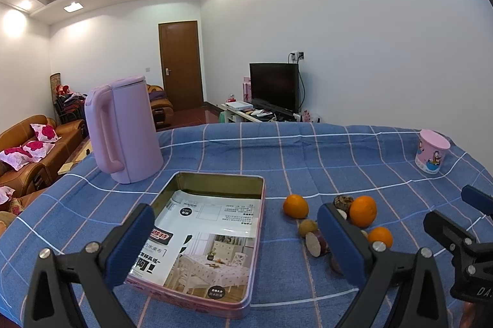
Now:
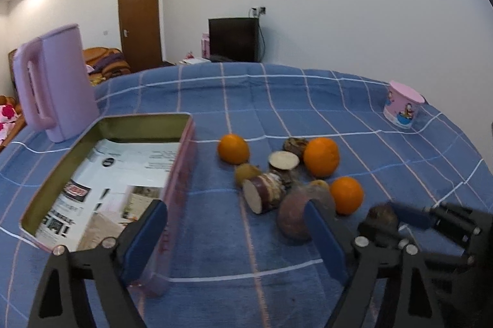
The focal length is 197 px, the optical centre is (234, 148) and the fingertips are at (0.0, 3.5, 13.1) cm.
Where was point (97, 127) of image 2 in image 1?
[174, 180]
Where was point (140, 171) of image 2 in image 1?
[218, 222]
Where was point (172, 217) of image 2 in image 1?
[255, 261]
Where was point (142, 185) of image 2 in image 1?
[223, 234]
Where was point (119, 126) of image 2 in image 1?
[193, 180]
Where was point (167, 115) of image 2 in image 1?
[242, 177]
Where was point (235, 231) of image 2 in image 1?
[300, 269]
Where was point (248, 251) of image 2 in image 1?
[309, 284]
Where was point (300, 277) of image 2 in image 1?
[345, 300]
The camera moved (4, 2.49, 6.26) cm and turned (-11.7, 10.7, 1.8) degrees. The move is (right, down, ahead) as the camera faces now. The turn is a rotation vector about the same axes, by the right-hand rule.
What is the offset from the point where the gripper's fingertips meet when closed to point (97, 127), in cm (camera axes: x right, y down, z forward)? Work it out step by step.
In image 1: (174, 180)
Lens distortion: too large to triangulate
Estimated depth ≈ 23.0 cm
Right of the camera ≈ -19.6 cm
Down from the camera ≈ -3.0 cm
Offset = (right, down, depth) − fingertips = (-19.6, -3.0, 23.0) − (0.0, 3.5, 13.1) = (-19.6, -6.5, 9.9) cm
Would the fingertips close on that exact spot? no
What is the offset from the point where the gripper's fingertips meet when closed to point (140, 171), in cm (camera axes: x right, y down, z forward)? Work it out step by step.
In image 1: (218, 222)
Lens distortion: too large to triangulate
Estimated depth ≈ 21.6 cm
Right of the camera ≈ -11.3 cm
Down from the camera ≈ 2.8 cm
Offset = (right, down, depth) − fingertips = (-11.3, 2.8, 21.6) − (0.0, 3.5, 13.1) = (-11.3, -0.7, 8.5) cm
Would the fingertips close on that exact spot? no
